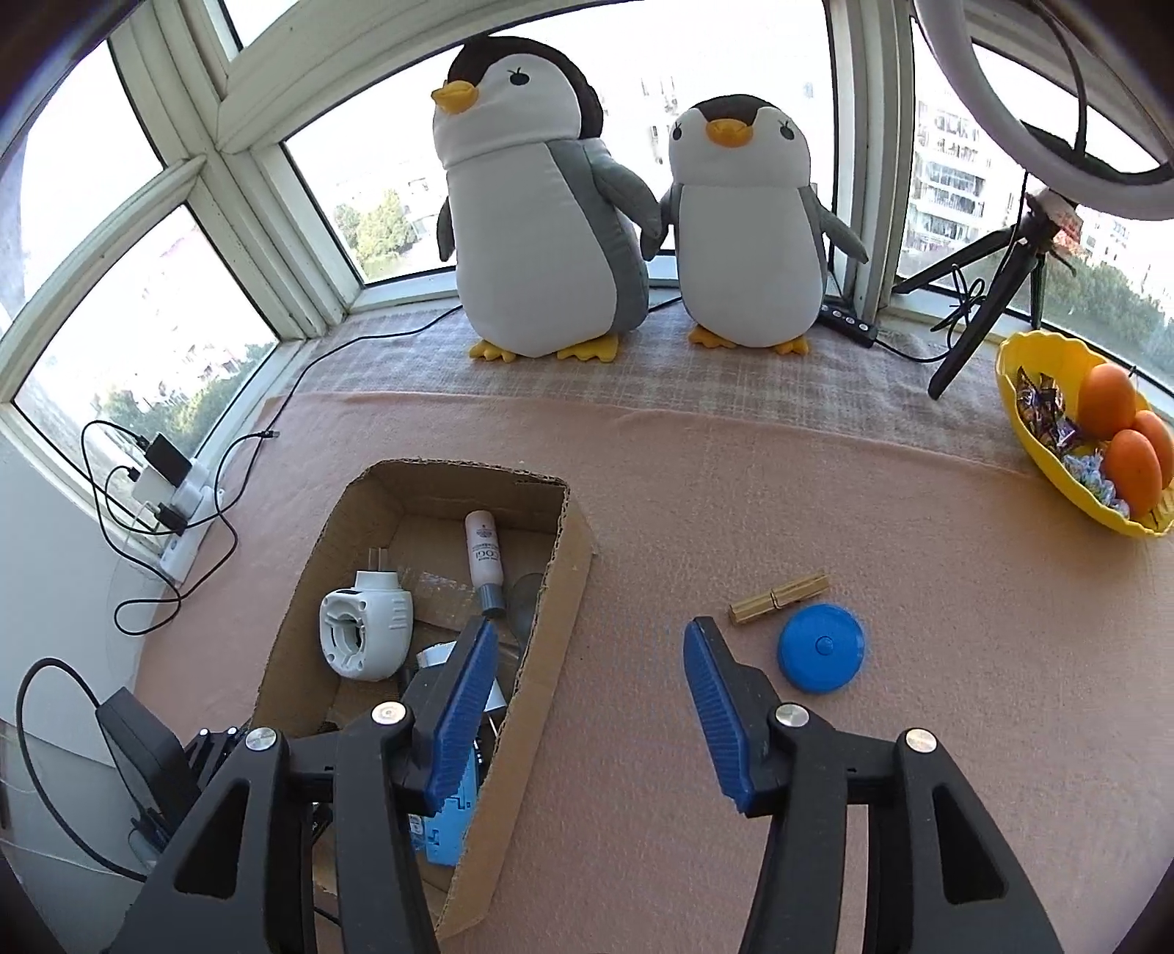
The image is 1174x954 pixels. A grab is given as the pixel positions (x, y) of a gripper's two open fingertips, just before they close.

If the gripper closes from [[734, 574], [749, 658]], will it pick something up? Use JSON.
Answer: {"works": true}

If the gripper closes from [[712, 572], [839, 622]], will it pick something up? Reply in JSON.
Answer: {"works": false, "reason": "blocked"}

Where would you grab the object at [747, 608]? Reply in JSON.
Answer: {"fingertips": [[721, 626], [830, 576]]}

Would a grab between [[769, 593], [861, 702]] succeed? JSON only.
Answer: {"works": false, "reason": "blocked"}

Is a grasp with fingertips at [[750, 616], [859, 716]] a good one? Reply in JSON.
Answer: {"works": false, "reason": "blocked"}

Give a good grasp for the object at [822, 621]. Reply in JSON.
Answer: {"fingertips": [[768, 690], [864, 614]]}

